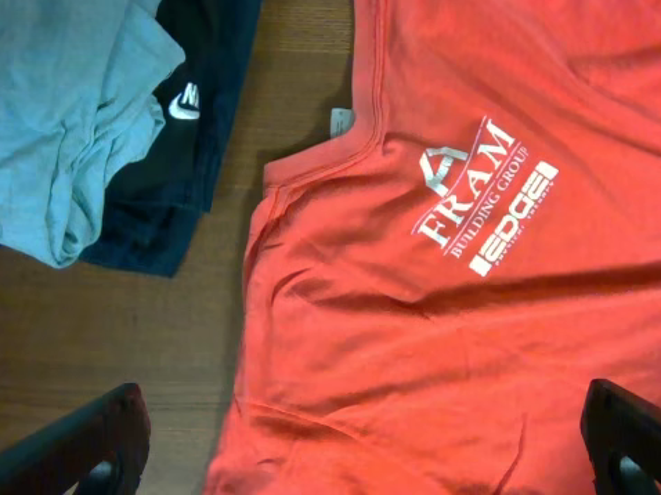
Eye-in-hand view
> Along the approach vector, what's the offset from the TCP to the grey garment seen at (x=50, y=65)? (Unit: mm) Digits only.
189
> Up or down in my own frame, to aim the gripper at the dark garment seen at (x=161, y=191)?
down
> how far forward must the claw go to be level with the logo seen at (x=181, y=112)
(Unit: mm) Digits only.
221
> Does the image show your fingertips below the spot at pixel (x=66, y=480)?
nope
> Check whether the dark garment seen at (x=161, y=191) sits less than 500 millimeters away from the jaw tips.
yep
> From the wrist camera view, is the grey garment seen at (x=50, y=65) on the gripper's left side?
yep
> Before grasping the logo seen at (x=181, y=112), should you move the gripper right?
nope
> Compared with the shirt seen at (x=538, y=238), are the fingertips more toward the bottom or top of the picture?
bottom
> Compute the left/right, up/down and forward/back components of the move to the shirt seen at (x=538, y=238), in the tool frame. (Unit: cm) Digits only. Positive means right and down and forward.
(12.6, 6.9, 23.1)
